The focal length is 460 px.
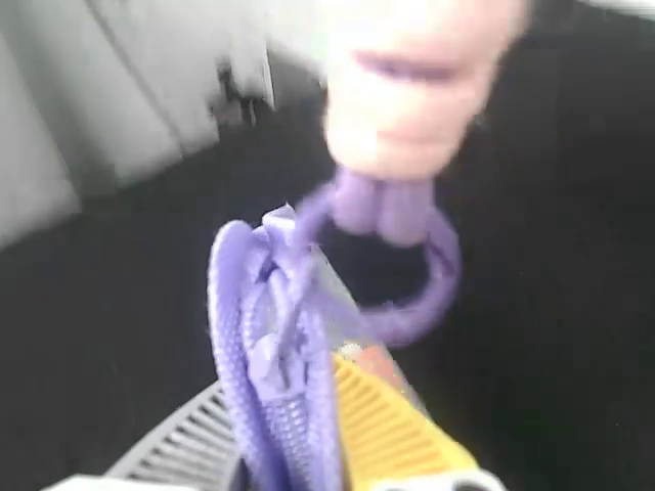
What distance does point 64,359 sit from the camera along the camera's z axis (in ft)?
1.10

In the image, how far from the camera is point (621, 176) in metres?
0.36

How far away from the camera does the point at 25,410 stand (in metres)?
0.32

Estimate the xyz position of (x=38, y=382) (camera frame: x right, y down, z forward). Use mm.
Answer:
(-196, 100, 328)

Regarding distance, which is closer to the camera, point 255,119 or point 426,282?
point 426,282

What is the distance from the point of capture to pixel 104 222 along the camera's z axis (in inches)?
16.59

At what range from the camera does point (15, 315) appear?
0.37m

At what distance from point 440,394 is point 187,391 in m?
0.16

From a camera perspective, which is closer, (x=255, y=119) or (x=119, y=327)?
(x=119, y=327)

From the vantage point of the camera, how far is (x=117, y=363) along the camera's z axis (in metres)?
0.33

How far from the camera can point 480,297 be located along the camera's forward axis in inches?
12.41

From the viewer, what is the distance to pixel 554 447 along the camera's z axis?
250 millimetres

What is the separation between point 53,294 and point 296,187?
0.712 feet

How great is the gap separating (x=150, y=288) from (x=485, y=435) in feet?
0.84

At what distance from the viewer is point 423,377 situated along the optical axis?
0.941 ft

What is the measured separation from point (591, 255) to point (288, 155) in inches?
10.35

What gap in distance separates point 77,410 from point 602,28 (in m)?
0.60

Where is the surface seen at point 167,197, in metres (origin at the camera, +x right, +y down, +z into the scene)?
(-0.138, -0.039, 0.430)

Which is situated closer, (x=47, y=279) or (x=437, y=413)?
(x=437, y=413)

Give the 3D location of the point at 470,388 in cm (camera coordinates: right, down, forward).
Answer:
(9.1, 8.8, 27.8)

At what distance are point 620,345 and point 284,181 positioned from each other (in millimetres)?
279
